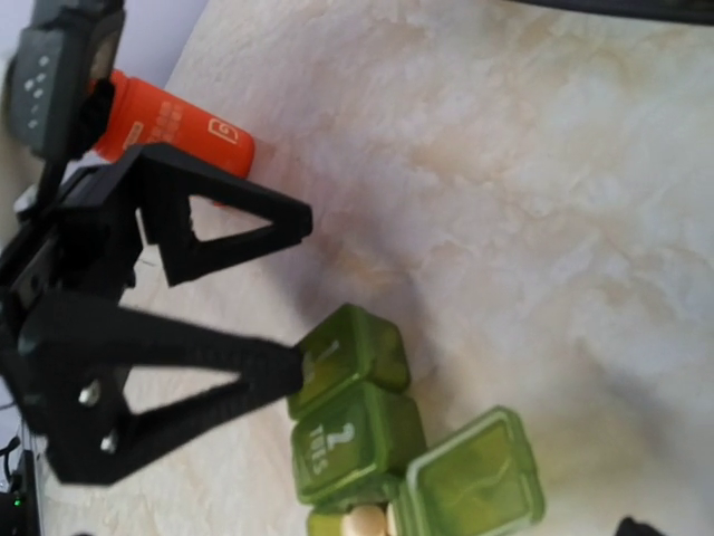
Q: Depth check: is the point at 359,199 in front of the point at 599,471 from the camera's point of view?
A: nope
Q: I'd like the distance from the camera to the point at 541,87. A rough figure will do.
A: 0.18 m from the camera.
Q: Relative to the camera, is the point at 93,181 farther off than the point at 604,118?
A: yep
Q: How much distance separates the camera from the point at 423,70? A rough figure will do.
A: Depth: 0.24 m.
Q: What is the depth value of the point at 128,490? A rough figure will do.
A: About 0.34 m from the camera.
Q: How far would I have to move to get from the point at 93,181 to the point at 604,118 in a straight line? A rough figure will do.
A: It comes to 0.19 m.
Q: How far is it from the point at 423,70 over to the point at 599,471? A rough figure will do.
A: About 0.18 m, straight-line.
